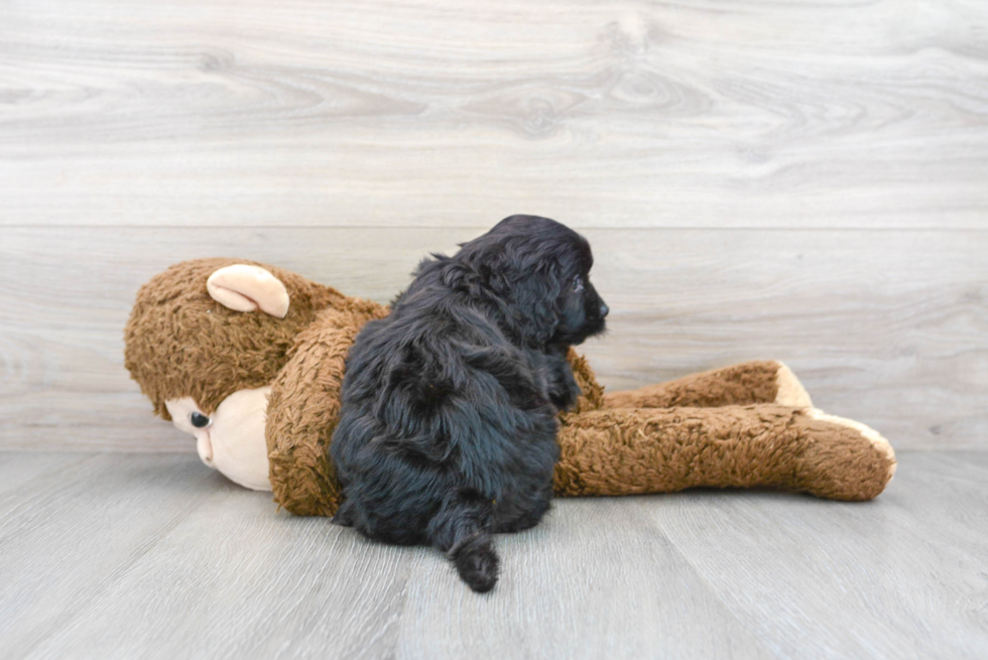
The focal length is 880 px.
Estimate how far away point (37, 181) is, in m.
0.932
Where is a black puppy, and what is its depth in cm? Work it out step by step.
Position in the image: (466, 394)
Edges: (402, 542), (541, 219)
Size in pixels = sqrt((541 - 402)^2 + (542 - 219)^2) = 352 px
Physical size ≈ 27.0 cm
Distance = focal length * physical size / size in pixels = 880 * 27.0 / 352 = 67.5 cm
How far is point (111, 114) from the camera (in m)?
0.927
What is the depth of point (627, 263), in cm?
95.5
